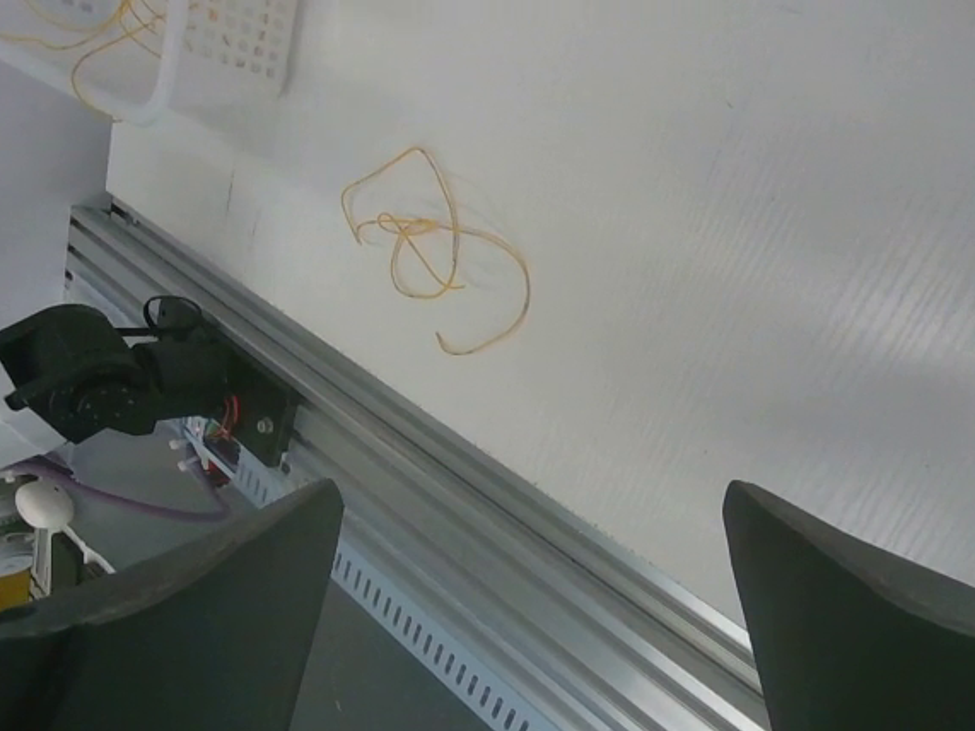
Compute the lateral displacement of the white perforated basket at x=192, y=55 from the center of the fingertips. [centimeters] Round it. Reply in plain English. It comes to 20 cm left.
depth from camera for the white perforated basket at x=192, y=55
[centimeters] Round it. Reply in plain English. That's 39 cm.
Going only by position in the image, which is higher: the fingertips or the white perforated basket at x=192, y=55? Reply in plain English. In the image, the white perforated basket at x=192, y=55 appears higher than the fingertips.
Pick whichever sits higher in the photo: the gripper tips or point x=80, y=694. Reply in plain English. In the photo, the gripper tips appear higher than point x=80, y=694.
